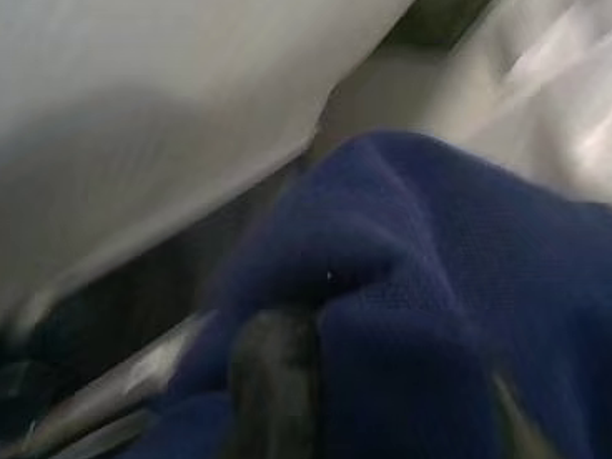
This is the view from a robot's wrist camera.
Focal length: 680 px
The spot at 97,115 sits 21.5 cm from the camera.
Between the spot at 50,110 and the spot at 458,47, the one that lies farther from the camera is the spot at 458,47.
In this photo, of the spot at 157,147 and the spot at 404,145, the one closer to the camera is the spot at 404,145.
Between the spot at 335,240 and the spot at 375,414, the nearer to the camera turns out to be the spot at 375,414.
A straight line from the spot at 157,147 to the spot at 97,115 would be 5.8 cm long.
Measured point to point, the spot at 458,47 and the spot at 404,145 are 43.3 cm apart.
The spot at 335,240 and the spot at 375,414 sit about 3.3 cm from each other.
